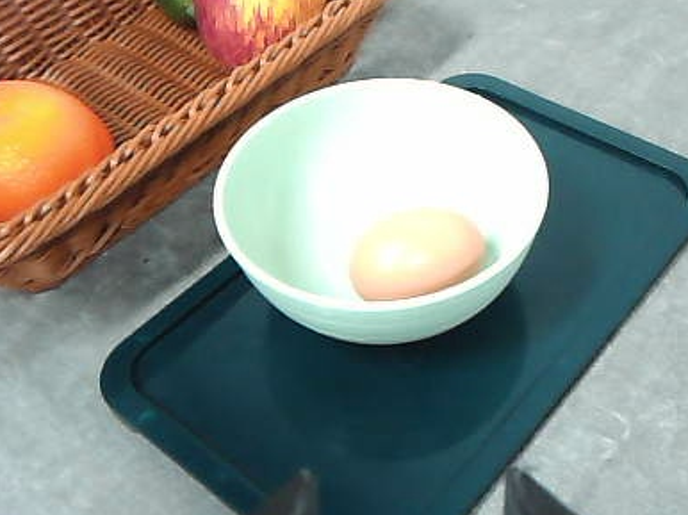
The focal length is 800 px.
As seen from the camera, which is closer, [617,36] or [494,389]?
[494,389]

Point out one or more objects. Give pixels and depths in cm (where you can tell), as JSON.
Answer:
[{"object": "bowl", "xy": [378, 204]}, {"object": "brown egg", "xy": [419, 253], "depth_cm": 32.0}]

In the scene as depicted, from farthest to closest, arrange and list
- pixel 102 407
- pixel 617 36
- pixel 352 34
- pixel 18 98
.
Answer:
1. pixel 617 36
2. pixel 352 34
3. pixel 18 98
4. pixel 102 407

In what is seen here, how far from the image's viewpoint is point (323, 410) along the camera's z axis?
0.324m

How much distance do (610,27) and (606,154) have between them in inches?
4.58

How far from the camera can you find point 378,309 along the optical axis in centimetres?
28.3

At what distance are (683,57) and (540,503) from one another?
413mm

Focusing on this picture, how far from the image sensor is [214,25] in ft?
1.407

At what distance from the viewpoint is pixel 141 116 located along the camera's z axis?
455 mm

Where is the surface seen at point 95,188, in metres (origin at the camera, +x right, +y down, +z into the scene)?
(-0.100, -0.028, 0.340)

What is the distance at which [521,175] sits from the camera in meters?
0.332

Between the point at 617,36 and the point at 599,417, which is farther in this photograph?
the point at 617,36

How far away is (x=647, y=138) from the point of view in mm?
415

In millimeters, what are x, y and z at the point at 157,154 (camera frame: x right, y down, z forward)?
(-79, -44, 354)

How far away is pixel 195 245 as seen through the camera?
0.398 meters

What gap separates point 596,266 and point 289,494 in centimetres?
27.4

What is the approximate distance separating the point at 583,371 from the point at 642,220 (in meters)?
0.091

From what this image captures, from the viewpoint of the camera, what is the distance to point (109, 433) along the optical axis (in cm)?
33.2
